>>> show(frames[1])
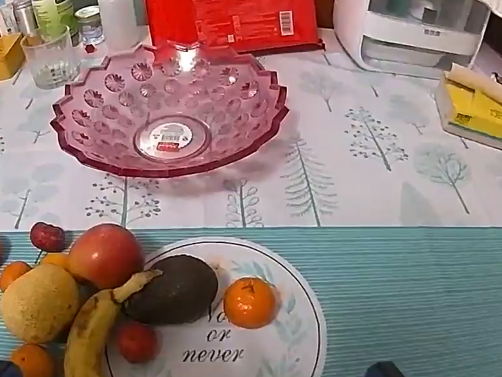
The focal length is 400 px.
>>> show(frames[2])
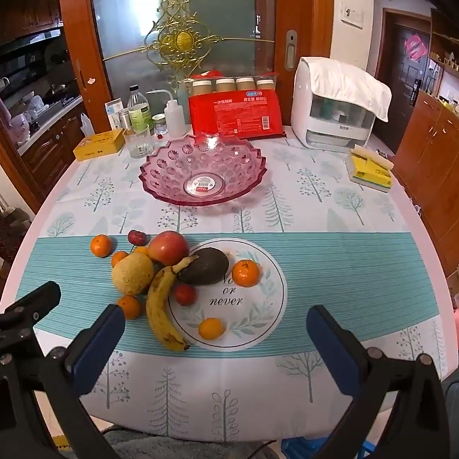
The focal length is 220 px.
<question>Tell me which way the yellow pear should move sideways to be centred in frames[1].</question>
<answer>right</answer>
